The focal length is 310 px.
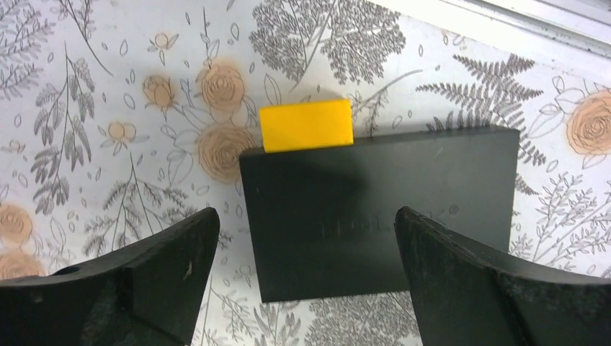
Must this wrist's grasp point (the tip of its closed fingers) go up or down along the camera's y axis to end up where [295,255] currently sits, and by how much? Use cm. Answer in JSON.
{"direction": "down", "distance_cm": 3.0}

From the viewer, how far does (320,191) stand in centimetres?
18.1

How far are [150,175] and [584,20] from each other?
282 mm

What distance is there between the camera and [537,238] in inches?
8.60

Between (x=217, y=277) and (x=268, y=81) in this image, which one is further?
(x=217, y=277)

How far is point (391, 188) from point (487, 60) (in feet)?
0.321

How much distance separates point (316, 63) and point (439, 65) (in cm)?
7.4

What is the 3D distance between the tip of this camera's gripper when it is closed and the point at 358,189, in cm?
4.4

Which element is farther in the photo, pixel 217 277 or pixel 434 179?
pixel 217 277

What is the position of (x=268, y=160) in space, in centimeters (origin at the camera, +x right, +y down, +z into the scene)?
(-2.2, -0.9, 17.5)

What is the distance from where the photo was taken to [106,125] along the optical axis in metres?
0.196

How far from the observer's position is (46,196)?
0.683ft

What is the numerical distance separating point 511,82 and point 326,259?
15.8 cm

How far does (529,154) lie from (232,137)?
0.634ft

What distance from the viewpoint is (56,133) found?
0.646 feet

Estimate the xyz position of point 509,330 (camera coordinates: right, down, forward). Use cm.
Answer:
(4.3, 3.3, 6.6)

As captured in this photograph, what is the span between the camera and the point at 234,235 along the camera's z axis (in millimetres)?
216

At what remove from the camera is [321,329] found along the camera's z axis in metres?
0.238

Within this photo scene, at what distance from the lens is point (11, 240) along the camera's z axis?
217mm

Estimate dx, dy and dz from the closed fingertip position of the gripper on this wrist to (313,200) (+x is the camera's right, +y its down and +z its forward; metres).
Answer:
(0.004, -0.005, 0.033)

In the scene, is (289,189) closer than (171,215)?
Yes

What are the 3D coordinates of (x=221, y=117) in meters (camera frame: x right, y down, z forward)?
(-0.054, -0.037, 0.195)

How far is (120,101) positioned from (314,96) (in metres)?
0.120

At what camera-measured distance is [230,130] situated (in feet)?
0.646

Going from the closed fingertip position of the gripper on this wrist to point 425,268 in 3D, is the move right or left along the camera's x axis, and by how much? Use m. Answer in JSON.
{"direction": "right", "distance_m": 0.044}
